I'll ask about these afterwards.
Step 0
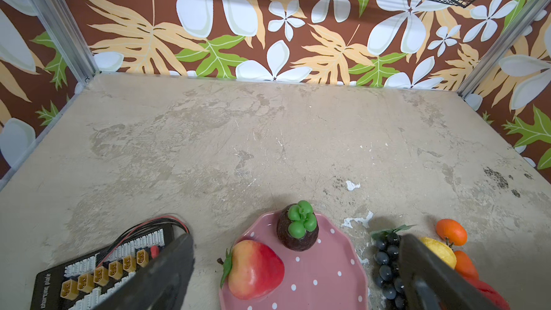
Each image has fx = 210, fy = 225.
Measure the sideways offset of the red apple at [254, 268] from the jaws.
Roughly 4.9 centimetres left.

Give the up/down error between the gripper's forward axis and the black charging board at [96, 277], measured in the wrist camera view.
Around 16.9 centimetres down, I think.

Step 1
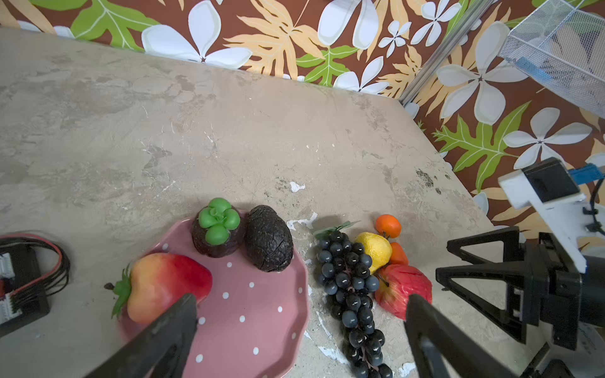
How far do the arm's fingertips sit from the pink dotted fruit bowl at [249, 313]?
The gap is 18.3 centimetres.

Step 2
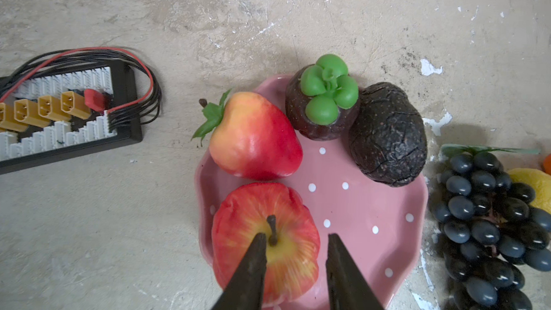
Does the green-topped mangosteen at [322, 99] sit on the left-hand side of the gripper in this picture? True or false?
false

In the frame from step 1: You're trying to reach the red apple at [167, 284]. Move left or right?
Easy: left.

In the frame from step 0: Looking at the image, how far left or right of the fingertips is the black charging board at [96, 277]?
23.6 centimetres left.

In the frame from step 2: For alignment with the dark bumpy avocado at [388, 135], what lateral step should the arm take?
Just about 6.7 centimetres right.

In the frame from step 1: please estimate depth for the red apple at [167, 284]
Depth: 18.9 centimetres.

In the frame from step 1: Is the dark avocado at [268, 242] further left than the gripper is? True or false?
true

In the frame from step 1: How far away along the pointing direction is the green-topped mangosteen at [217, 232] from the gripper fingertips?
Approx. 11.6 centimetres.

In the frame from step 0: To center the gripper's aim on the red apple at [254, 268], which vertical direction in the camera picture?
Go down to aim at the red apple at [254, 268].

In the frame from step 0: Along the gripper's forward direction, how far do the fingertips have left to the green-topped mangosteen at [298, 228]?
It's 13.0 centimetres.

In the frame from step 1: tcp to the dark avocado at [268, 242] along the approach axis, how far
12.6 centimetres in the pointing direction.

